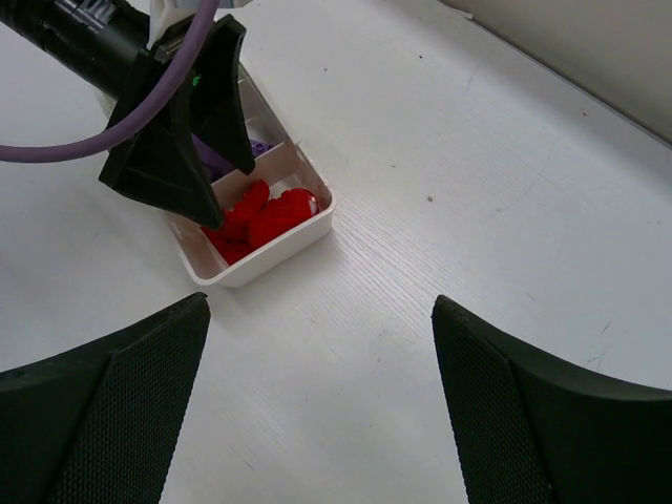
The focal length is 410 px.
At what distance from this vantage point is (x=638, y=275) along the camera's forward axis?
0.415 m

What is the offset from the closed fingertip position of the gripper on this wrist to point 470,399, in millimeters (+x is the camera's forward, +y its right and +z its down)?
(-42, 42, 21)

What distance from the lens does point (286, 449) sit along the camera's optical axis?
394 mm

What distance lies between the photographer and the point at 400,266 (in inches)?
17.04

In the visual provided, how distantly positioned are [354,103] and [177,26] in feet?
0.890

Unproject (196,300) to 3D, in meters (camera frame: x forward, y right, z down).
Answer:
(0.142, -0.048, 0.015)

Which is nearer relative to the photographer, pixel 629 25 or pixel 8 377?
pixel 8 377

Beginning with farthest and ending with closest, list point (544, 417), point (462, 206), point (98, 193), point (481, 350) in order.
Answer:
point (98, 193) > point (462, 206) > point (481, 350) > point (544, 417)

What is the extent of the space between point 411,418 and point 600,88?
1.397ft

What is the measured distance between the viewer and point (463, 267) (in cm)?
42.8

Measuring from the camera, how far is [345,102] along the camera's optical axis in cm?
48.7

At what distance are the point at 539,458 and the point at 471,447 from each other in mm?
37

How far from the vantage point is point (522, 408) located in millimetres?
78

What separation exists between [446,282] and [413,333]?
63 mm

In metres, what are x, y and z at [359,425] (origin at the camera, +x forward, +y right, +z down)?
(0.396, 0.022, 0.162)

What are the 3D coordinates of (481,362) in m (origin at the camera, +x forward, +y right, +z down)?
(0.100, 0.035, 0.026)

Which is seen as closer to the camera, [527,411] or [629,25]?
[527,411]

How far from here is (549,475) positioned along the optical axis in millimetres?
70

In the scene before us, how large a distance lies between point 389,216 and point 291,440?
0.248 metres

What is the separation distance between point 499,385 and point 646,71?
489 millimetres

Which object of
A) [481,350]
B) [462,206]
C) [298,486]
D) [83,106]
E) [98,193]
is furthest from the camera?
[83,106]

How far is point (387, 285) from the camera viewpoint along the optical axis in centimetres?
42.9

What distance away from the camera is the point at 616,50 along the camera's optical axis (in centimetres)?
42.3

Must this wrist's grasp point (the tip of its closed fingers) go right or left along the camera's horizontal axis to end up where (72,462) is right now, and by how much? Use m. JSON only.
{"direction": "left", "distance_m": 0.042}

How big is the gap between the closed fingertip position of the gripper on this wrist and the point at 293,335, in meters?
0.282

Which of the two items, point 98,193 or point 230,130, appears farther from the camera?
point 98,193

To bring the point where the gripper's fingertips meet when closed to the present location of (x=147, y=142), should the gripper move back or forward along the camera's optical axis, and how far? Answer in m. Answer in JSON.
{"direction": "forward", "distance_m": 0.108}
